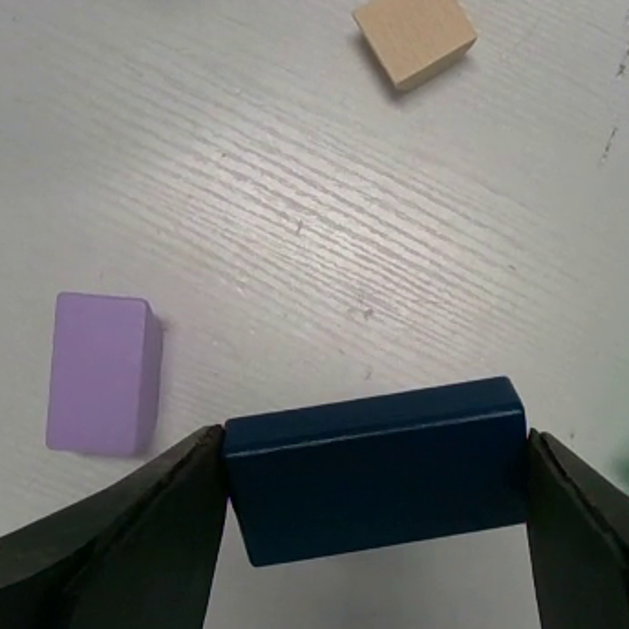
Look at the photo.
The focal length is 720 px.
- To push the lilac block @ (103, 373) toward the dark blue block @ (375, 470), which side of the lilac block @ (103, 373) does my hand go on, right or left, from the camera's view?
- Left
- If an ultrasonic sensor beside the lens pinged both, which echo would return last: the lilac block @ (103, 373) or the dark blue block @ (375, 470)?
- The lilac block
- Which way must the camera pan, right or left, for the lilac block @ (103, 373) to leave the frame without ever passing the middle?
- Right
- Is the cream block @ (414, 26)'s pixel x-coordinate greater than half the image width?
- Yes
